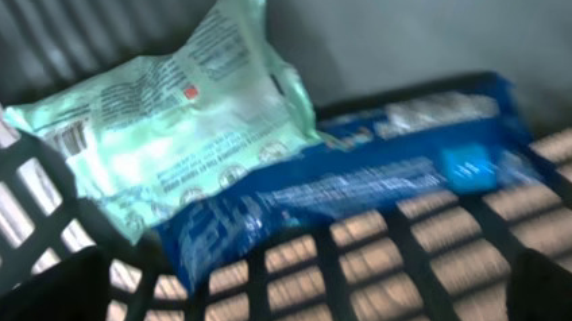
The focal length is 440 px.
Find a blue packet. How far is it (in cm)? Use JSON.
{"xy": [444, 140], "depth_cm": 18.9}
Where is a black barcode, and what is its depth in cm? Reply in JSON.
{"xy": [66, 138], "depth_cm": 18.1}
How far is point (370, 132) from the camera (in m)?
0.195
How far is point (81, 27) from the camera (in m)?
0.198
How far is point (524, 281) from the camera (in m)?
0.088
